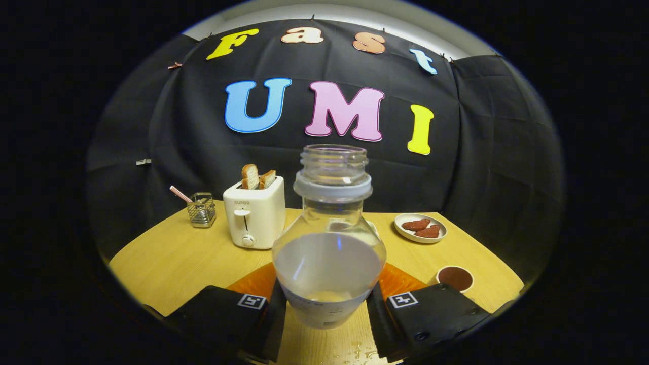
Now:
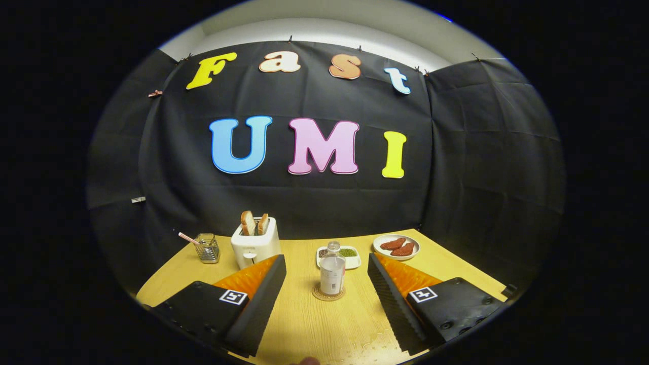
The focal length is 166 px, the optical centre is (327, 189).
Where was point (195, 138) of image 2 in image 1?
[210, 101]
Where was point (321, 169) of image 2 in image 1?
[341, 133]
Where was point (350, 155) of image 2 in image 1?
[373, 122]
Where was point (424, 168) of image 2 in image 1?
[450, 149]
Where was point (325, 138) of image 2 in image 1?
[348, 102]
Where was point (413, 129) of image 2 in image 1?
[440, 107]
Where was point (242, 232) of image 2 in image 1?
[241, 186]
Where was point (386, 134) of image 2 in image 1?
[413, 107]
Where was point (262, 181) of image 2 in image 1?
[276, 142]
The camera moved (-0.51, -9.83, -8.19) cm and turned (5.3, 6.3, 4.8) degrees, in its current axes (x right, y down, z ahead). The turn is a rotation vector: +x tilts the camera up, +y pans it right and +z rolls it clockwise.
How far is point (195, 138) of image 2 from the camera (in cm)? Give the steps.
In image 1: (210, 101)
Lens distortion: too large to triangulate
Depth by eye ~ 56.7 cm
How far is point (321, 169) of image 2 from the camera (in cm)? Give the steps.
In image 1: (341, 133)
Lens distortion: too large to triangulate
Depth by eye ~ 76.5 cm
